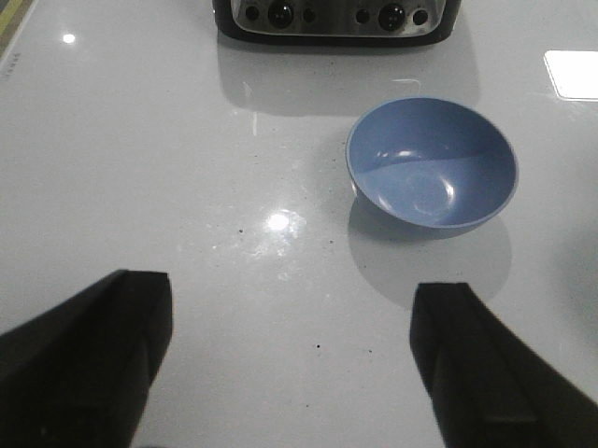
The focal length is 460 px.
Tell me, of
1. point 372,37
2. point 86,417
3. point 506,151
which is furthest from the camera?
point 372,37

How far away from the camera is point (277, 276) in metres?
0.370

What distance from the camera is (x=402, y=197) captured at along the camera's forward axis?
40.8cm

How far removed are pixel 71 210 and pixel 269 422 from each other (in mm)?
246

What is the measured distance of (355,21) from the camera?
47.7 centimetres

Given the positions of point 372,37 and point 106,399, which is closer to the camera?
point 106,399

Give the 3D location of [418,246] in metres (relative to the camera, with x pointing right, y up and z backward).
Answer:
(0.099, -0.037, -0.386)

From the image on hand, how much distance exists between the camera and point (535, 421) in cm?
6.9

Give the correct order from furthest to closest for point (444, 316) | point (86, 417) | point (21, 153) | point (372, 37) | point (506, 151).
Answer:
point (372, 37) > point (21, 153) > point (506, 151) > point (444, 316) > point (86, 417)

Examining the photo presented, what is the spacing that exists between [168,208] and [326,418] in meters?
0.215

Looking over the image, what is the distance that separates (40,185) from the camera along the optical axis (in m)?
0.417

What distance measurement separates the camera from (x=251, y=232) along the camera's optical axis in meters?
0.391

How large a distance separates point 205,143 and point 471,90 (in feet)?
0.927

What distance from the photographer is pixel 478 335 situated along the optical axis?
0.088 metres

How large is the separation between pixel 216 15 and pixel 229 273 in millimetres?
289

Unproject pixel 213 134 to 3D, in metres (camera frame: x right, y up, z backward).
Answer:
(-0.085, 0.067, -0.451)

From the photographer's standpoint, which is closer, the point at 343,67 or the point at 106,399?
the point at 106,399

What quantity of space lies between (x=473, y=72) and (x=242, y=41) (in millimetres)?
258

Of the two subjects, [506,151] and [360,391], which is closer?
[360,391]

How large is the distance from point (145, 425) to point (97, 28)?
0.441 m

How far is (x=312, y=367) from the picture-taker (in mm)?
332

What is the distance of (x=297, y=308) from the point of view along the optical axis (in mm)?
355

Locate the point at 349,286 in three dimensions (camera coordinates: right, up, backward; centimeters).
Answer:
(4.0, -6.6, -36.5)
